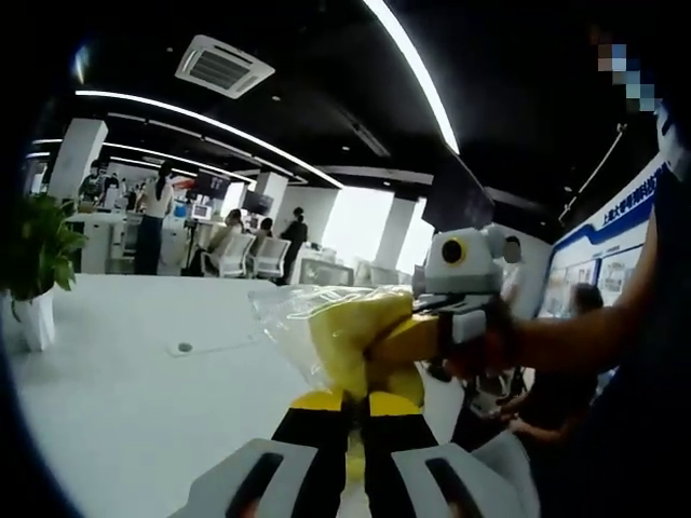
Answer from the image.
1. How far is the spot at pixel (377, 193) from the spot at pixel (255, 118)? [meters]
Best guess: 2.74 m.
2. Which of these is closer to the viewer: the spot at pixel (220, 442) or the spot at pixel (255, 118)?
The spot at pixel (220, 442).
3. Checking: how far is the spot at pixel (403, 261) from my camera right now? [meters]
Maybe 4.02 m.
